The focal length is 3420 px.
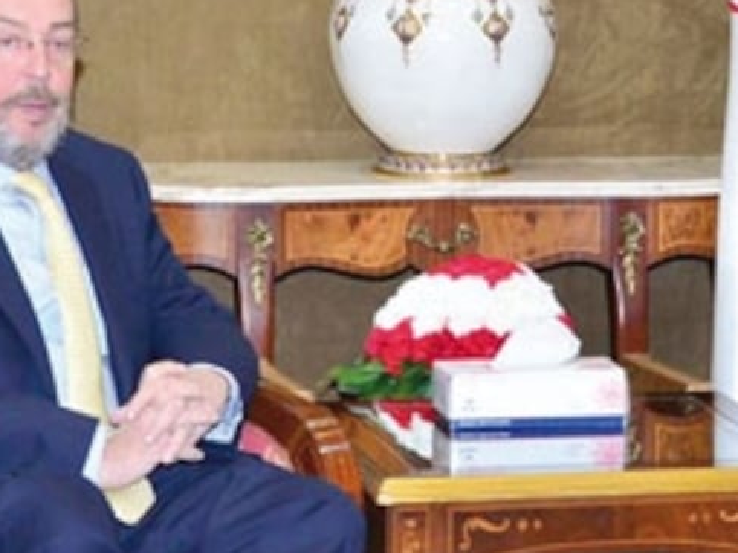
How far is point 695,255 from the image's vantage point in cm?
582

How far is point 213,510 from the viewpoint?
4.51 meters

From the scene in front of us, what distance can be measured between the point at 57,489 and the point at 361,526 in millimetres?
403

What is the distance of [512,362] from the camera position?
15.5 feet

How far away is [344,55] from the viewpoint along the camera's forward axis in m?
5.71

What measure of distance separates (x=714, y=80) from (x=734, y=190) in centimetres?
53

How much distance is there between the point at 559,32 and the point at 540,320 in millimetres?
1428

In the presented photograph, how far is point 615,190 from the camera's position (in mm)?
5709

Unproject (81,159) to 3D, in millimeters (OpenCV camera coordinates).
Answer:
(-403, -164, 4809)

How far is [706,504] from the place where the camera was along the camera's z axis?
4.56 meters

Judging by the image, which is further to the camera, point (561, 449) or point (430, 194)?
point (430, 194)

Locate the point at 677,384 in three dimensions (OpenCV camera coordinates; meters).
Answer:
(0.47, 0.16, 5.16)

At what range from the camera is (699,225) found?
5799 mm

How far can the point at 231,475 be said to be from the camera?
458 centimetres

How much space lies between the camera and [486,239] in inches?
223

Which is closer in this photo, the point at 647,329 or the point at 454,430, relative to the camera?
the point at 454,430

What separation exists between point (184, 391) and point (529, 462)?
1.55 feet

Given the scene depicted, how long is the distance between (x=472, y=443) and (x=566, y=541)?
0.19 metres

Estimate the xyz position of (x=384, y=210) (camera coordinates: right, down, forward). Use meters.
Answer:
(0.03, -0.11, 5.63)

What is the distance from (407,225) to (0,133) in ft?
3.75

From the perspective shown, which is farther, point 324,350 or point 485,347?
point 324,350
